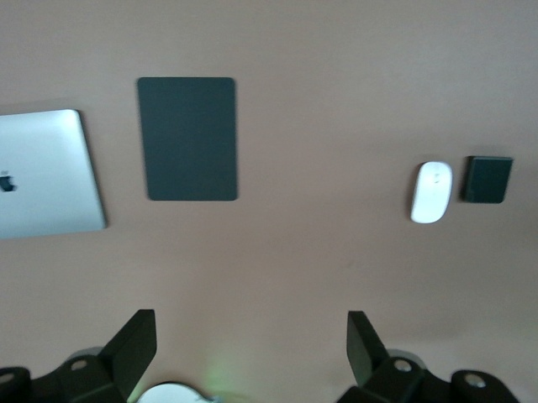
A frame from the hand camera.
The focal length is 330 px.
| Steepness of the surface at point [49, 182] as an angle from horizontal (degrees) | 2 |
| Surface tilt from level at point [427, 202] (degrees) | 6 |
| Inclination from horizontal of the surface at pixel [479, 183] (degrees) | 2 |
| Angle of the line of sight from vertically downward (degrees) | 16 |
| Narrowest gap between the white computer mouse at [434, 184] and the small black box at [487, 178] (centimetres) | 3.3 |
